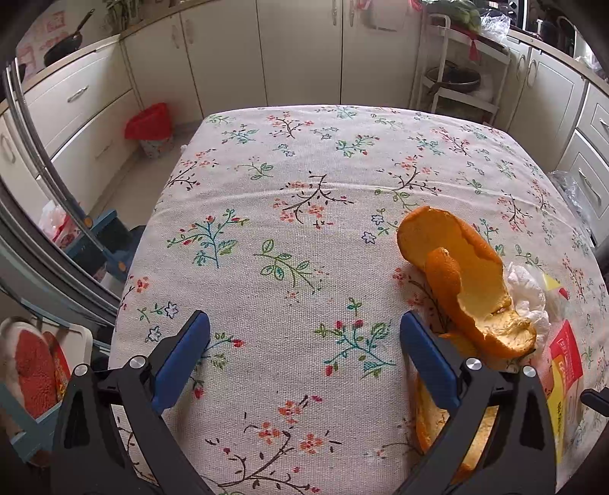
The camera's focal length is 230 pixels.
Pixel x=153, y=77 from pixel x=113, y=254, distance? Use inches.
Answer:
Roughly 38 in.
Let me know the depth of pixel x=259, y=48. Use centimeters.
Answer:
Roughly 76 cm from the viewpoint.
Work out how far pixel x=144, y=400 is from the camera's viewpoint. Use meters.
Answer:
Looks like 0.05 m.
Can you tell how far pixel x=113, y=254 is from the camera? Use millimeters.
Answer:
The depth is 503 mm.
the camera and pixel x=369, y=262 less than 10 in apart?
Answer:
Yes.
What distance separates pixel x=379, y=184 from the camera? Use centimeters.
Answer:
About 17 cm from the camera.
